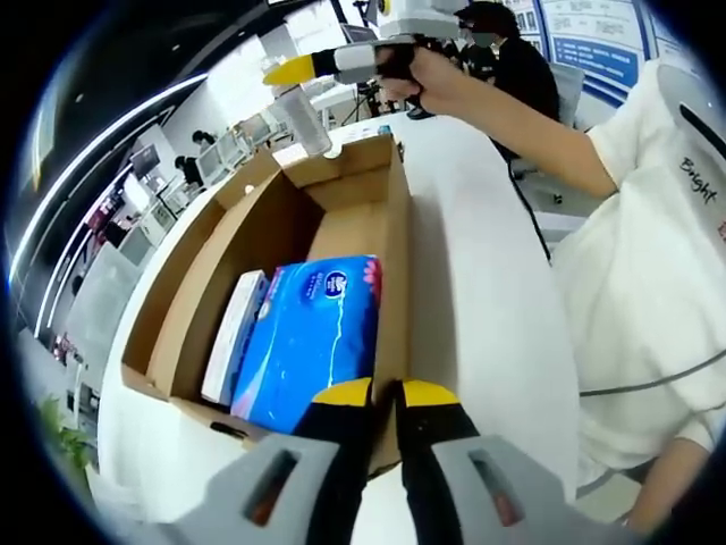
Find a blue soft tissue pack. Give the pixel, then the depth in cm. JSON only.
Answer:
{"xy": [305, 335], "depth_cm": 14.4}

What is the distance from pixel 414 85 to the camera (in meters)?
0.19

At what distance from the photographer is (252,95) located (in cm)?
316.9

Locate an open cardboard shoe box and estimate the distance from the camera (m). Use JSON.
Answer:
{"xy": [204, 268], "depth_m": 0.197}

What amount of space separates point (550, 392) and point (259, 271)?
0.838ft

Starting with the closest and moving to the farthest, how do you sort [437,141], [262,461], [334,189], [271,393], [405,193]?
1. [262,461]
2. [271,393]
3. [405,193]
4. [334,189]
5. [437,141]

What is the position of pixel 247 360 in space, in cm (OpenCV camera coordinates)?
(-9.7, 6.1, 14.7)

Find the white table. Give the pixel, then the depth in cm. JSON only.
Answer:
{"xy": [482, 295], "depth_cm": 19.4}

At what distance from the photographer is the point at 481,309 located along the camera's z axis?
0.19 m

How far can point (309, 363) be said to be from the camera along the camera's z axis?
0.434ft

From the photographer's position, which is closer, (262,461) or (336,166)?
(262,461)

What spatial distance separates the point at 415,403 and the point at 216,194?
16.24 inches

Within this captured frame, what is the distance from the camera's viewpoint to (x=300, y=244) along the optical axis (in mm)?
289

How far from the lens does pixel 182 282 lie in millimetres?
247

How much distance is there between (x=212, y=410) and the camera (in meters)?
0.12

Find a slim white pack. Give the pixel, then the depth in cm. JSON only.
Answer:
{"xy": [233, 335], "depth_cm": 15.5}

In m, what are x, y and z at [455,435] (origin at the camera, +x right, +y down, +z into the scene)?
(0.024, 0.050, 0.061)

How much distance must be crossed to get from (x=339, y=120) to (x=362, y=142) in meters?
2.59

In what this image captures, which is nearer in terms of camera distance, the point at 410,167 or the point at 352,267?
the point at 352,267

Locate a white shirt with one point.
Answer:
(648, 273)

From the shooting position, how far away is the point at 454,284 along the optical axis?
0.21 meters

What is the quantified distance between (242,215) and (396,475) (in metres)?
0.28

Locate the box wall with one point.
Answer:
[396,273]
